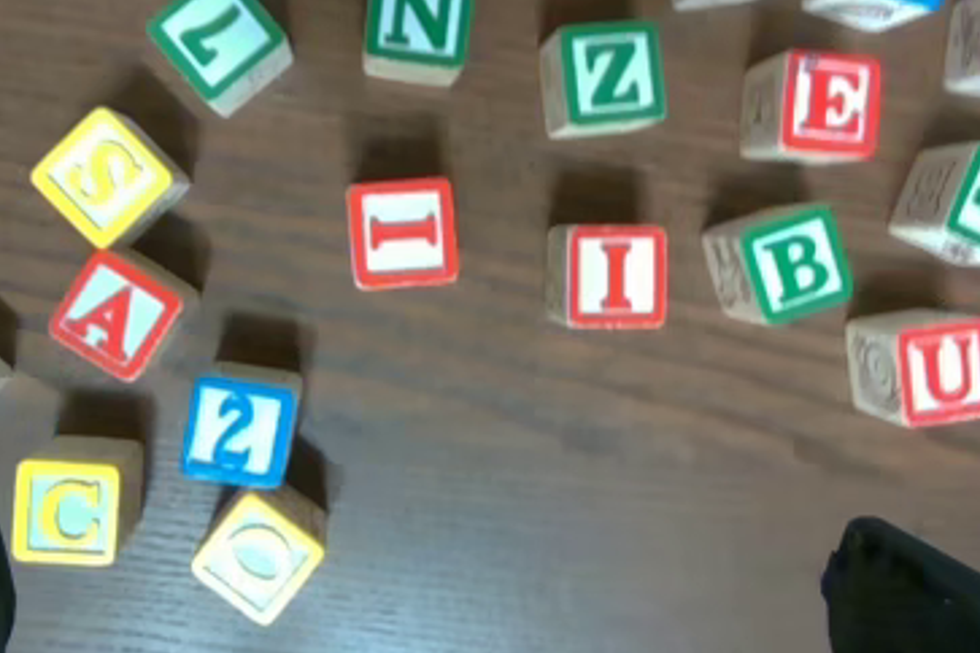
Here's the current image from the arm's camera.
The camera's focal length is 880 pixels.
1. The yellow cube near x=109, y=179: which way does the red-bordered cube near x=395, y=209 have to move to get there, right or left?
Left.
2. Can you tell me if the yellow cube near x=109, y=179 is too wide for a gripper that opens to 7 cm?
No.
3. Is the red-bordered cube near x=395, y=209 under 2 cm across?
No.
